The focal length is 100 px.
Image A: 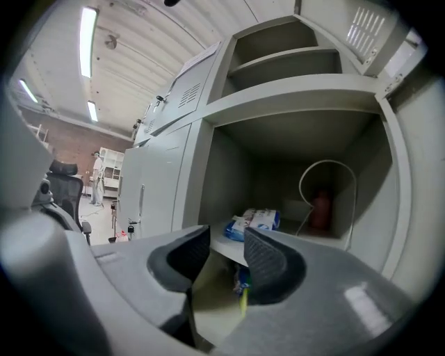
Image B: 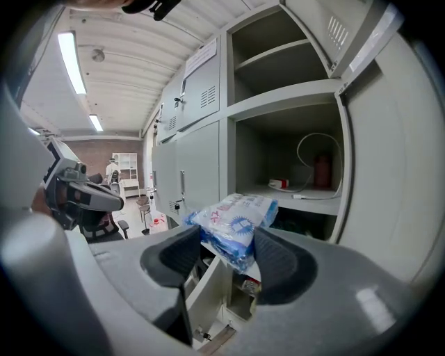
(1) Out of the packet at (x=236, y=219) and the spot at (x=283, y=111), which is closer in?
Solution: packet at (x=236, y=219)
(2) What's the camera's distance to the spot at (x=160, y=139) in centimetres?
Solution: 59.7
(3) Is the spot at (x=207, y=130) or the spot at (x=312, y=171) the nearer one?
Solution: spot at (x=207, y=130)
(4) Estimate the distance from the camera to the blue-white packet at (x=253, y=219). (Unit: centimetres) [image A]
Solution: 20.3
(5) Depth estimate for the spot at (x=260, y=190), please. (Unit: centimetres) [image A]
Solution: 48.9
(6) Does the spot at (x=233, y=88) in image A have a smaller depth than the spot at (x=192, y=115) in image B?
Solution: yes
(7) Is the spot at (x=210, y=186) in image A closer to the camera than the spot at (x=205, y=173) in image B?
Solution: yes
